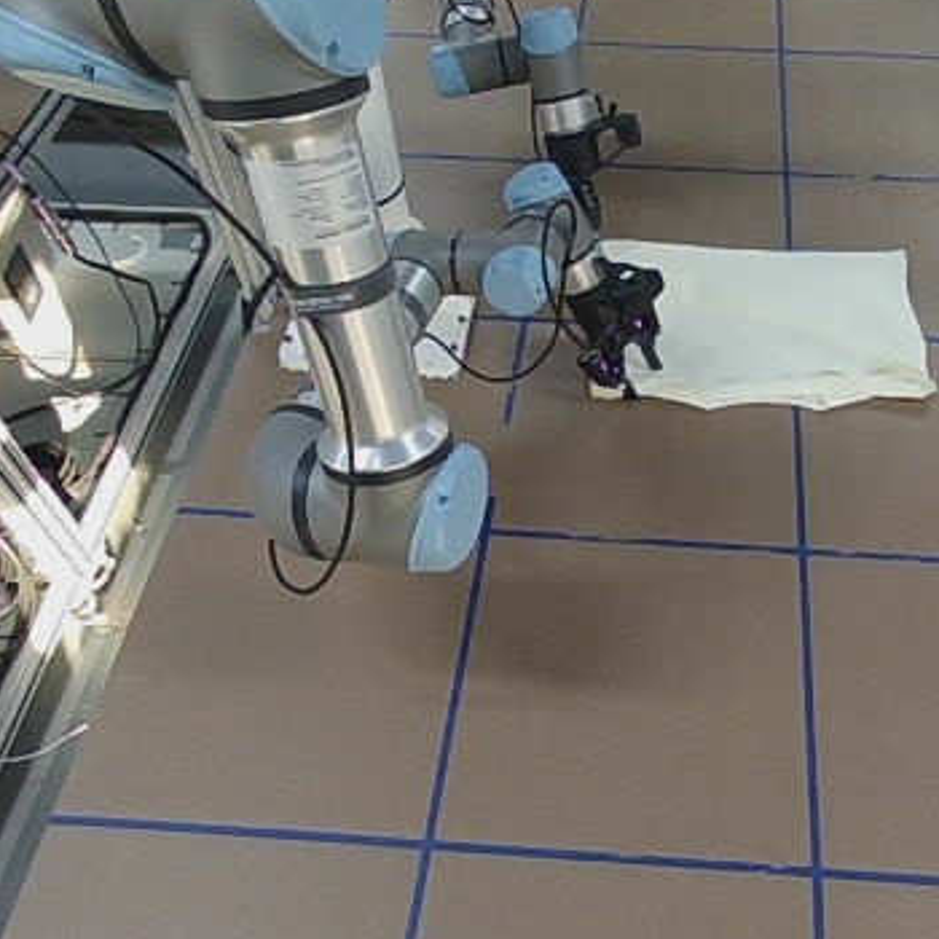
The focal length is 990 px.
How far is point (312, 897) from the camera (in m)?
0.99
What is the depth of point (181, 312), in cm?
254.6
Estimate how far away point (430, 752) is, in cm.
108.0
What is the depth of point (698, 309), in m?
1.48
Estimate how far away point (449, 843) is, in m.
1.02
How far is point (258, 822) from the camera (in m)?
1.03
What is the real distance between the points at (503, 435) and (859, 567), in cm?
50.4
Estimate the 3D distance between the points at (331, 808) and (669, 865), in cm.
35.8
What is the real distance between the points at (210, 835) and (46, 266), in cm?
215.3
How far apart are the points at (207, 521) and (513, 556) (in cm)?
39.5
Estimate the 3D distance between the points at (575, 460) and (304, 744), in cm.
49.9
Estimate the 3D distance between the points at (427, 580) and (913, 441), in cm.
67.4
